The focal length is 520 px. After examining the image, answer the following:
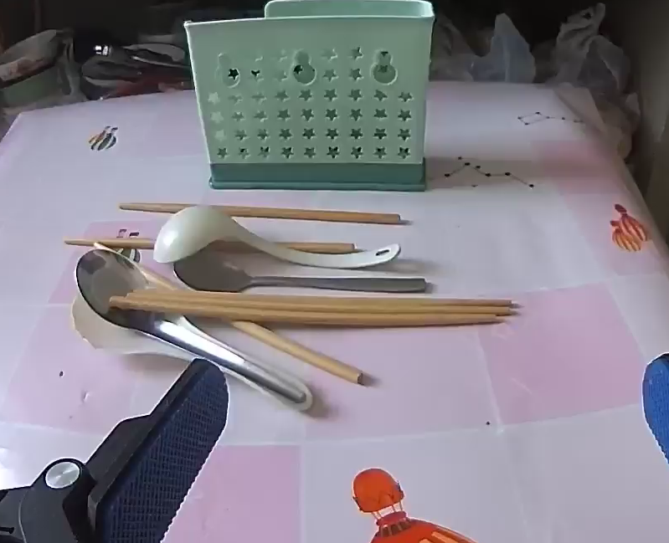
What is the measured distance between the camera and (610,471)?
8.13 inches

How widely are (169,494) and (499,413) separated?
0.19m

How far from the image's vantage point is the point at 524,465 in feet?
0.71

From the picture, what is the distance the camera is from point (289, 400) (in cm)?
25.3

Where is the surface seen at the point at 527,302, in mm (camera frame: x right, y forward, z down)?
(118, 301, 20)

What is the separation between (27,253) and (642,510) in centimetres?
45.0

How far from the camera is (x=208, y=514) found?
0.707 feet

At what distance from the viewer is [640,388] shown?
0.24m

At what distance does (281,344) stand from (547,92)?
0.44 m

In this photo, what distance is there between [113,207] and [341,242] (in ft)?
0.68

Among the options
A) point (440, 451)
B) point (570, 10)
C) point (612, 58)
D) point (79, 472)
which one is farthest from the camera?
point (570, 10)

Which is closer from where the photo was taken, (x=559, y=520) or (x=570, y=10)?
(x=559, y=520)

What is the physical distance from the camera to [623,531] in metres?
0.18

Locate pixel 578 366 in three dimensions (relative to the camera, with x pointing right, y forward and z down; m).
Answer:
(0.132, 0.259, 0.055)

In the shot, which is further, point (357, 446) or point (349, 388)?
point (349, 388)

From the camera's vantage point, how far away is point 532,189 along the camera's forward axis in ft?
1.29

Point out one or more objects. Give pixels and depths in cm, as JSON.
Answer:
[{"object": "mint green utensil holder", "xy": [311, 95], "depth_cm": 36.6}, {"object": "pink table", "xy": [559, 411], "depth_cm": 23.8}]

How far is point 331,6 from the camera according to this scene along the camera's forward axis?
0.37 metres
